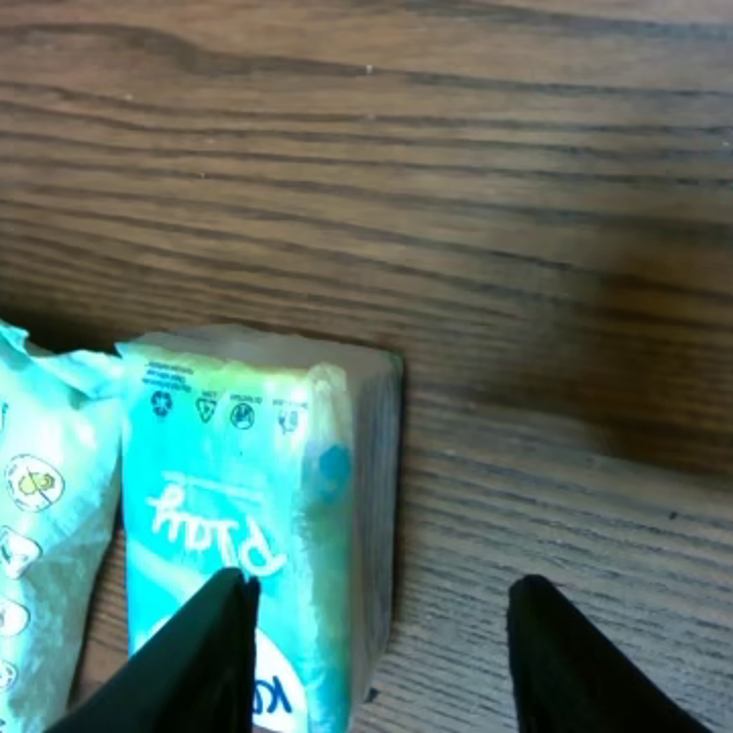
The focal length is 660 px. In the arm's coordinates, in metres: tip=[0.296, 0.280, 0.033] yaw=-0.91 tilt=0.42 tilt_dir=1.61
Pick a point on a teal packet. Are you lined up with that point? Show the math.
Teal packet: pixel (263, 414)
Spot straight below the gripper: (469, 501)
Gap right in the image ~ -0.029 m
Gap up in the image ~ 0.023 m
Image right, in the arm's axes = (cos(yaw), sin(yaw)) = (cos(-0.91), sin(-0.91)) = (0.614, -0.790)
Image up, in the arm's axes = (-sin(yaw), cos(yaw)) = (0.790, 0.614)
Move = gap right * image right + gap up * image up = -0.029 * (0.614, -0.790) + 0.023 * (0.790, 0.614) = (0.000, 0.037) m
Goal = tip + move = (0.296, 0.280) + (0.000, 0.037) = (0.296, 0.317) m
Distance to move = sqrt(0.000**2 + 0.037**2) = 0.037 m
Lined up (within 0.02 m)? 0.037 >= 0.02, so no
